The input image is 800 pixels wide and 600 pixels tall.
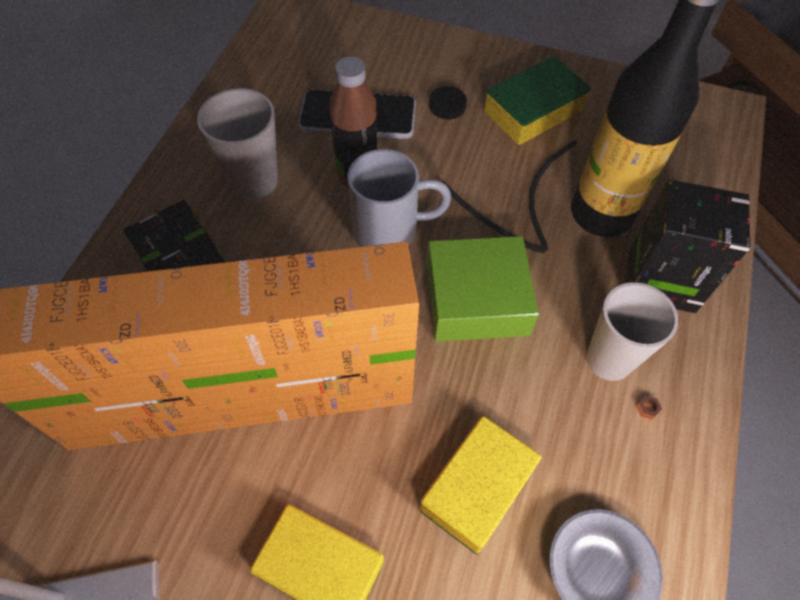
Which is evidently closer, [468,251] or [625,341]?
[625,341]

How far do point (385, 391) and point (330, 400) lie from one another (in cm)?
5.2

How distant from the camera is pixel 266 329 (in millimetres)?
478

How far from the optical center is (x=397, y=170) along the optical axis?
0.716 metres

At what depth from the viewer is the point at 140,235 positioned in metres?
0.664

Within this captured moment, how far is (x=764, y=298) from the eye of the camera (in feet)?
4.764

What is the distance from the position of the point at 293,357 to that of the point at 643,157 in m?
0.392

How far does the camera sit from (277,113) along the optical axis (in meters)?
0.850

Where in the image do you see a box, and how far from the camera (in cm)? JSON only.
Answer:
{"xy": [210, 345], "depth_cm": 48.6}

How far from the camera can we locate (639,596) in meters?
0.553

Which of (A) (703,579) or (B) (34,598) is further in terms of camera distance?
(A) (703,579)

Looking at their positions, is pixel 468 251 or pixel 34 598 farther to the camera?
pixel 468 251

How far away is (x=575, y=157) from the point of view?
2.683 feet

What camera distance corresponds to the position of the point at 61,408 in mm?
541

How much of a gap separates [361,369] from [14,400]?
0.905 ft

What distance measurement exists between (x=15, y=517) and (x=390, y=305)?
40.9cm

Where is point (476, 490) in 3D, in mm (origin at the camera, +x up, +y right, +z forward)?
(-167, 67, 573)

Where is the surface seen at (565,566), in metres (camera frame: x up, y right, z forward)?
(-0.233, 0.145, 0.571)
